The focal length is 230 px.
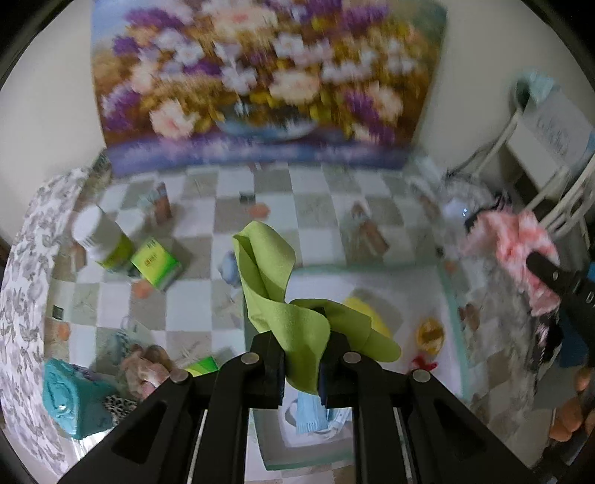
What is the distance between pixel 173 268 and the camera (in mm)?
258

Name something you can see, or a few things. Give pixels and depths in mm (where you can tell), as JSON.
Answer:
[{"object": "green cloth", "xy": [277, 294]}, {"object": "yellow sponge", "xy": [372, 317]}, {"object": "green box", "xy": [156, 264], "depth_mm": 252}, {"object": "light blue cloth", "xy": [311, 411], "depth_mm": 200}, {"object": "flower painting", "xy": [260, 75], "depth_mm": 259}, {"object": "teal cloth", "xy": [73, 402]}]

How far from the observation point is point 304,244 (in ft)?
1.045

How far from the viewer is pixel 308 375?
0.089 meters

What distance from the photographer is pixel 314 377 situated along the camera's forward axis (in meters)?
0.088

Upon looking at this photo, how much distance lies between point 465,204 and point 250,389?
521mm

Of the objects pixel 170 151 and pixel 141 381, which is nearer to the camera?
pixel 141 381

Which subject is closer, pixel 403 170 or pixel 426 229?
pixel 426 229

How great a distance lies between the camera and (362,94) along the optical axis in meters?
0.299

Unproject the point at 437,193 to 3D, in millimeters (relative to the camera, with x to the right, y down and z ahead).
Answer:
(313, -138, 423)

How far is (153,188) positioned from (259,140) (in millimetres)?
205

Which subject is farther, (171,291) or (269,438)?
(171,291)

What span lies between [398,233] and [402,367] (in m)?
0.210

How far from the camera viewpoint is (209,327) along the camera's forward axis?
9.96 inches

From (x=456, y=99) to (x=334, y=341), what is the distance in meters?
0.587

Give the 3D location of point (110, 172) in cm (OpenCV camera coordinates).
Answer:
(-39.2, -17.6, 33.7)

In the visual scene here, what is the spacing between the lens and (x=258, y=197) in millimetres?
346

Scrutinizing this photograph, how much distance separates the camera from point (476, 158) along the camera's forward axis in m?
0.477
